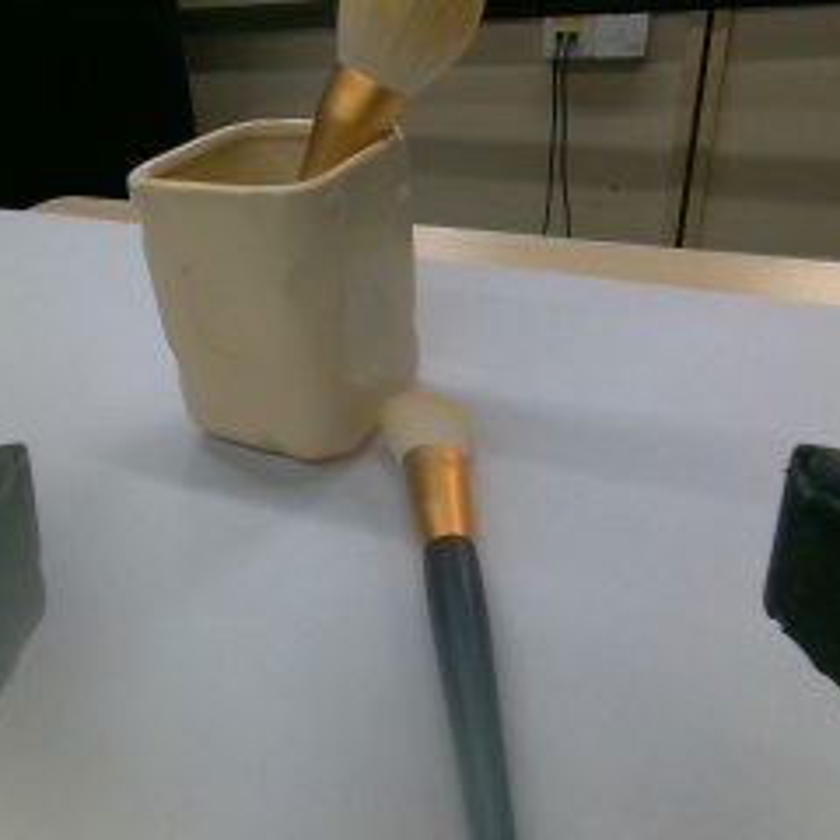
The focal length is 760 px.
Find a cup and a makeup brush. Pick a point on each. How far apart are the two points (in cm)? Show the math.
Cup: pixel (278, 250), depth ≈ 23.9 cm
Makeup brush: pixel (425, 421), depth ≈ 27.7 cm
Gap across the image ≈ 7.4 cm
Depth gap = 27.7 − 23.9 = 3.8 cm
Total distance = √(gap across the image² + depth gap²) = √(7.4² + 3.8²) = 8.3 cm
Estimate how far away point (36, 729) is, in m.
0.207
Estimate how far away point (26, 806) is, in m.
0.189
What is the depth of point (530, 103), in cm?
141.5
